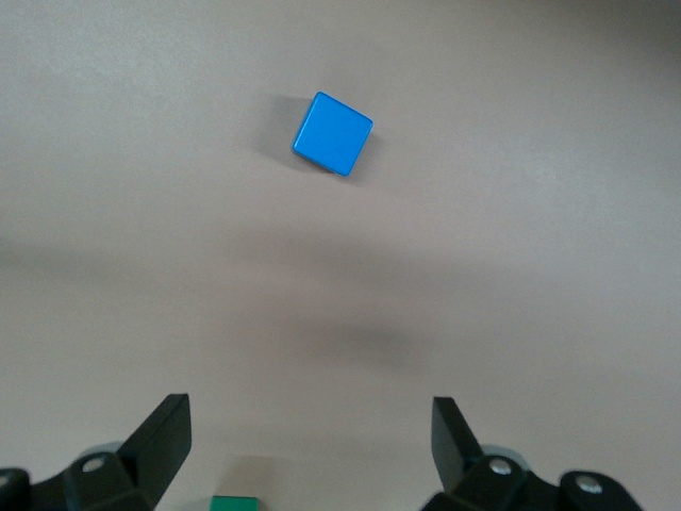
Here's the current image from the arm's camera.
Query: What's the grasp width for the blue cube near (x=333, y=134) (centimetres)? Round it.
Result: 5 cm
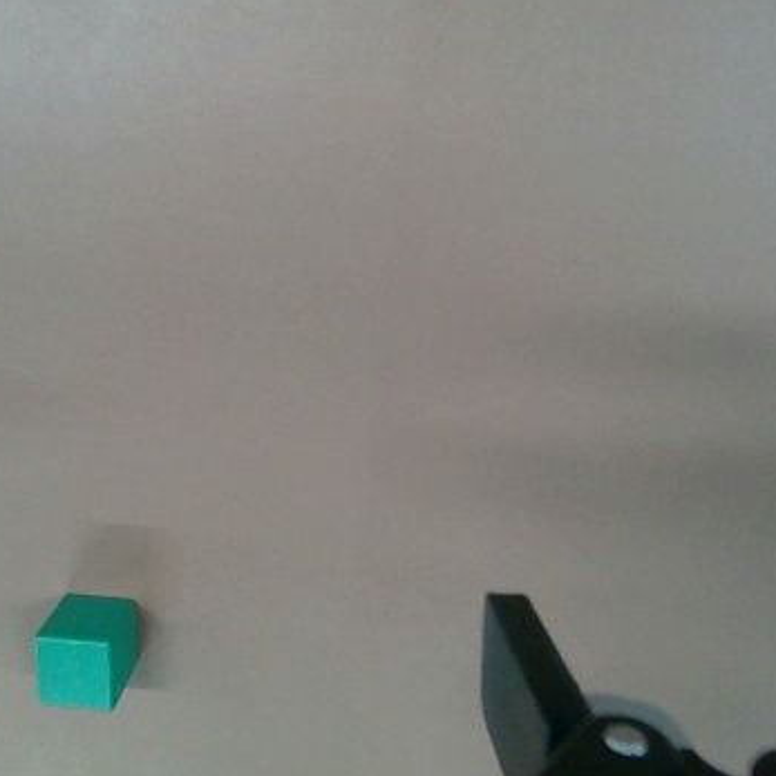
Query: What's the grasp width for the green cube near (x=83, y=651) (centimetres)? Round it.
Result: 7 cm
